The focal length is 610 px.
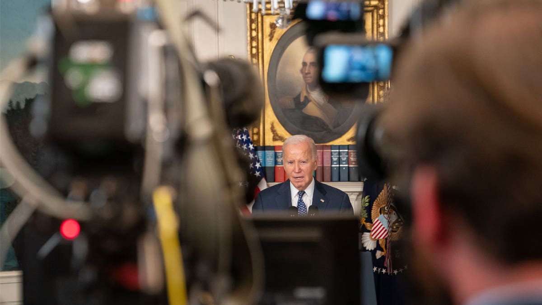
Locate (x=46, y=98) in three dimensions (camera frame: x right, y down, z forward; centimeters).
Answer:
(-37, -9, 100)

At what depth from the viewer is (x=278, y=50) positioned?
238 inches

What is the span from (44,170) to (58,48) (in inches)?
8.6

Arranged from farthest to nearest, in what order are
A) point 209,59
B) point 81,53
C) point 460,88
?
1. point 209,59
2. point 81,53
3. point 460,88

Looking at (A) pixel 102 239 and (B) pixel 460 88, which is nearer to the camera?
(B) pixel 460 88

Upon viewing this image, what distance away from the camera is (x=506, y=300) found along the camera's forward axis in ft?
1.83

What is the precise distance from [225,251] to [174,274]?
0.41 feet

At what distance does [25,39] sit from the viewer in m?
4.83

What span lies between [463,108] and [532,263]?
0.51ft

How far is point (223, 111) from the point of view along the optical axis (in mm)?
1187

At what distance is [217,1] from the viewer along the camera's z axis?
5949 mm

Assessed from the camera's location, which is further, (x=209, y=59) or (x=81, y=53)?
(x=209, y=59)

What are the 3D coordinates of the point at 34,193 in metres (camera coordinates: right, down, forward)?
(-0.40, 0.07, 1.04)

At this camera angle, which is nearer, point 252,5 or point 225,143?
point 225,143

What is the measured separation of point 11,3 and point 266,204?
109 inches

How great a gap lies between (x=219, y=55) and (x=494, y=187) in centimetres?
547

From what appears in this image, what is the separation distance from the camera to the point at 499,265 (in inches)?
22.3

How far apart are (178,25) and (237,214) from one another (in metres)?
0.34

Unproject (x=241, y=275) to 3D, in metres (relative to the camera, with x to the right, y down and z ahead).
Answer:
(-0.05, 0.23, 1.14)

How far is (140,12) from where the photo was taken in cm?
105

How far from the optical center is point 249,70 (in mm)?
1232

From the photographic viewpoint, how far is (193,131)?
104 cm

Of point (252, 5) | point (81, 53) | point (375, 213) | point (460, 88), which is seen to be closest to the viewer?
point (460, 88)
